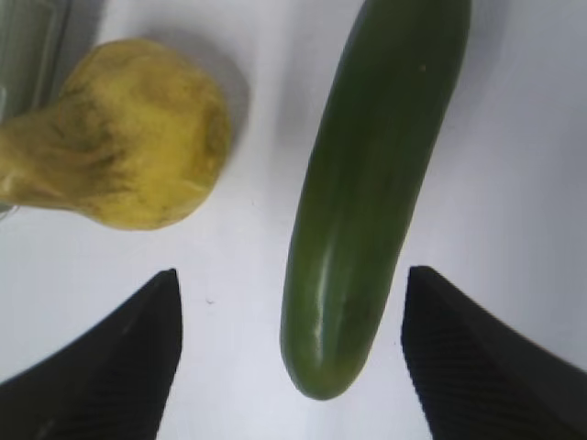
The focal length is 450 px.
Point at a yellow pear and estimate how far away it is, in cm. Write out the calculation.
Position in the image: (127, 151)
Edge pixels: (95, 220), (136, 39)
Size in pixels = sqrt((136 - 95)^2 + (220 - 39)^2) = 186 px
Actual size: about 6.7 cm
Distance = focal length * actual size / size in pixels = 450 * 6.7 / 186 = 16.2 cm
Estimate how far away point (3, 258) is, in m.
0.236
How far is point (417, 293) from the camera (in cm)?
10.8
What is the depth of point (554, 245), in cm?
19.0
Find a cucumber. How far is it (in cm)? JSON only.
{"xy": [398, 69], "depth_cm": 15.3}
